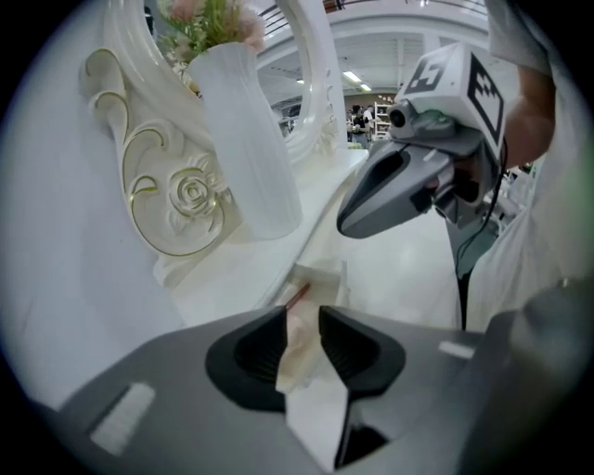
the spot at (389,303) depth = 19.0 cm
nearer to lens (the spot at (199,179) / the spot at (368,187)) = the spot at (368,187)
the spot at (249,264) z distance from camera = 18.1 cm
point-to-point distance the spot at (230,171)–the small white open box at (325,276) = 17.9 cm
